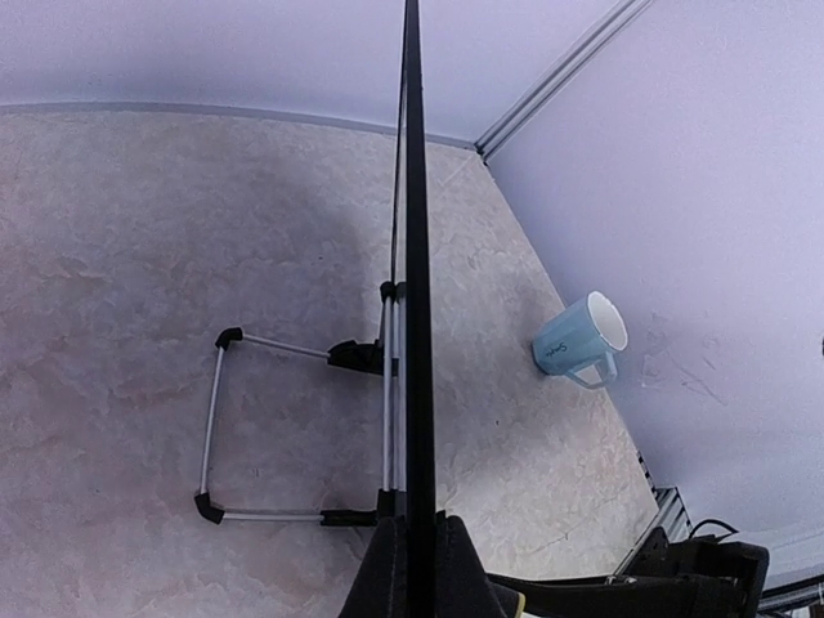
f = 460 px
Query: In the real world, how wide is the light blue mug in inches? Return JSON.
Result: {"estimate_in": 4.8}
